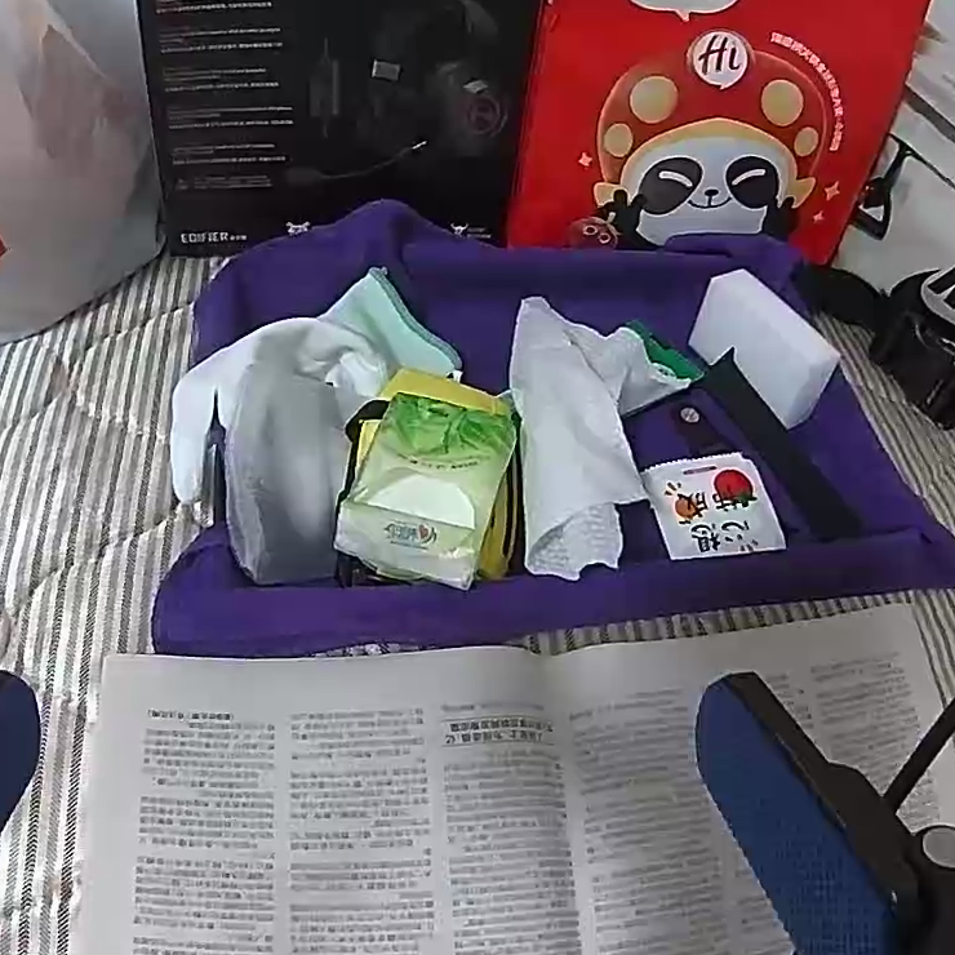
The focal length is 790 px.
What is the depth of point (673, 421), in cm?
39.8
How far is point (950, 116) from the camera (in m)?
0.351
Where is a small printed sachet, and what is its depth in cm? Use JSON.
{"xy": [710, 505], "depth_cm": 36.0}
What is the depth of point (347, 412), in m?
0.357
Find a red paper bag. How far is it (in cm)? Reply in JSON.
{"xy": [718, 71], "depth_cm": 37.1}
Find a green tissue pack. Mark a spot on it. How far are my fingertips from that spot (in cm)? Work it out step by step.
Where the fingertips would meet: at (367, 659), depth ≈ 13.1 cm
Green tissue pack: at (427, 478), depth ≈ 29.6 cm
Ahead = object depth − fingertip depth = 29.6 − 13.1 = 16.5 cm
Right of the fingertips ≈ 2.2 cm
Down from the fingertips ≈ -2.5 cm
Distance = √(ahead² + right² + down²) = √(16.5² + 2.2² + (-2.5)²) = 16.8 cm
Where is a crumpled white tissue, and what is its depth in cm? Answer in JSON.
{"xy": [567, 448], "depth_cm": 31.9}
